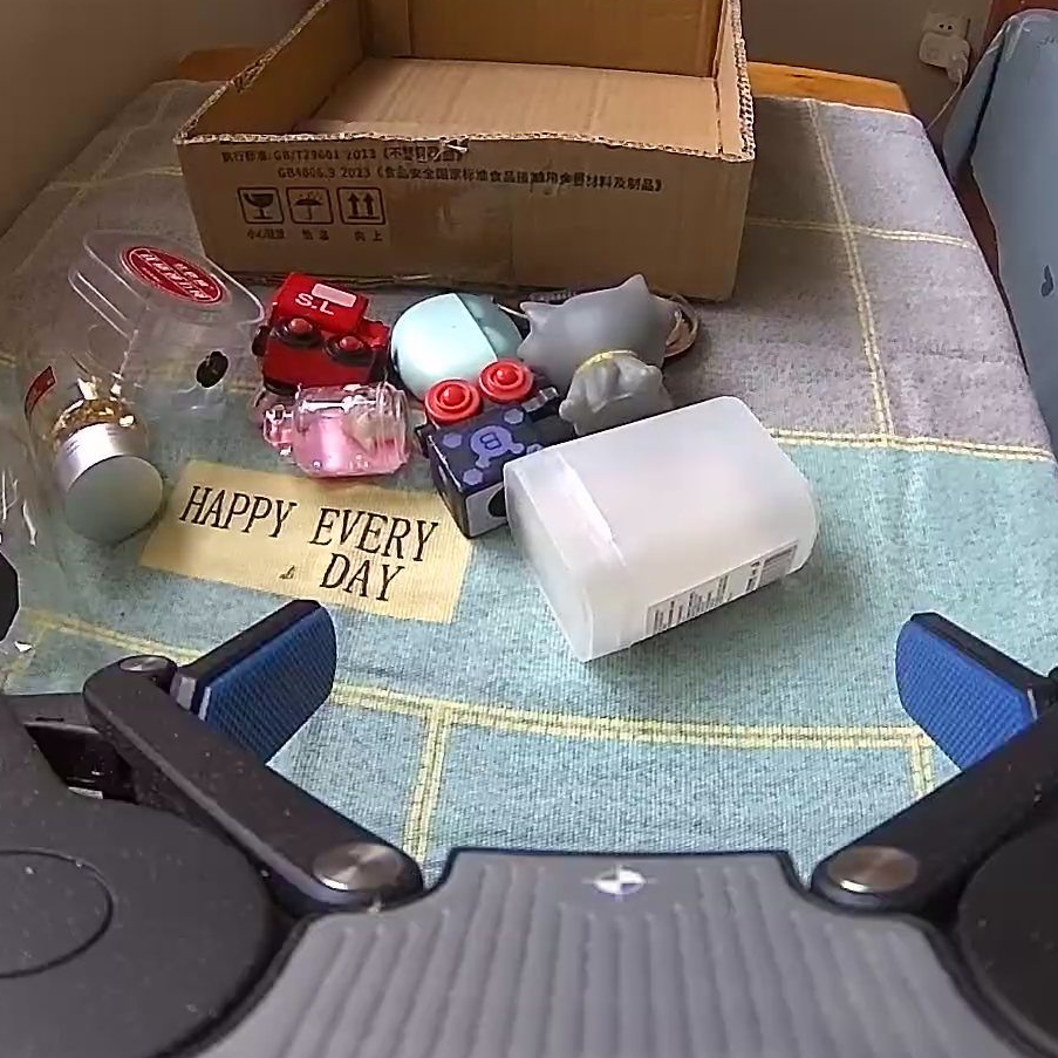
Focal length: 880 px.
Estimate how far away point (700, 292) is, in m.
0.379
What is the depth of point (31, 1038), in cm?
3.2
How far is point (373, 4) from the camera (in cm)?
51.4
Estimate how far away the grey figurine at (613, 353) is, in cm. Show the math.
Actual size ≈ 5.0 cm
Edge pixels: (538, 372), (665, 341)
Size in pixels = sqrt((665 - 538)^2 + (372 - 341)^2) = 131 px
Depth = focal length * actual size / size in pixels = 880 * 5.0 / 131 = 33.6 cm
